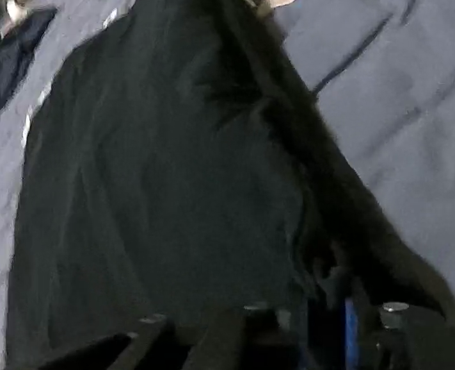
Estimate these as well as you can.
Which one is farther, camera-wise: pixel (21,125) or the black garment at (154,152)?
pixel (21,125)

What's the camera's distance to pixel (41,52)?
81.6 centimetres

